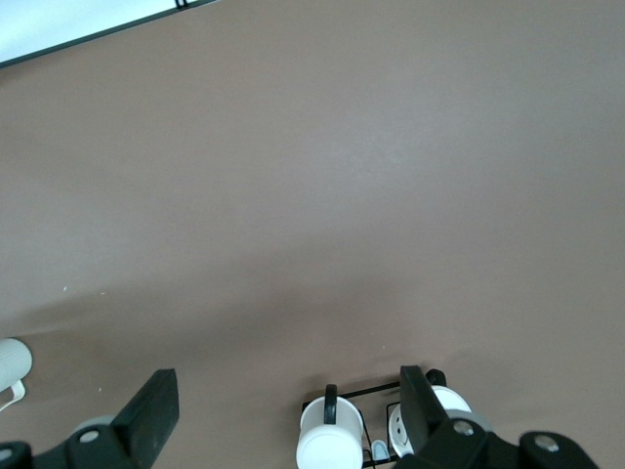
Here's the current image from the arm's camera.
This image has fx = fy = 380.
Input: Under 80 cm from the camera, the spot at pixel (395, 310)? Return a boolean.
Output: True
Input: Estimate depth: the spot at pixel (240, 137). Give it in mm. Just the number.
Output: 592
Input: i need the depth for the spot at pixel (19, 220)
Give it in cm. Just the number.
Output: 62.5
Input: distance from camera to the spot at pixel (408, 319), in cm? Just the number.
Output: 61.4
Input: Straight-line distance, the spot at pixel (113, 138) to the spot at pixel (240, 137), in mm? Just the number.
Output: 206
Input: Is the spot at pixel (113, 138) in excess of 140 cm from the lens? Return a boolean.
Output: False
